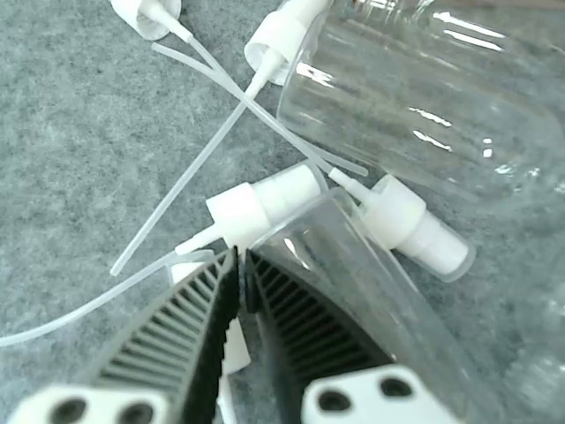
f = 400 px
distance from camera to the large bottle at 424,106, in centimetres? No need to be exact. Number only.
13
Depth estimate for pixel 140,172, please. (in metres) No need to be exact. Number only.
0.14
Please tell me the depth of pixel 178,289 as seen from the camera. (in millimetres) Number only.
108
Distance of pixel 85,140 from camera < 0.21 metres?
yes
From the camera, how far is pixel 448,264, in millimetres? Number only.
134
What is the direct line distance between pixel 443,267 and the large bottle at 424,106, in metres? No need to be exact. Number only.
0.05
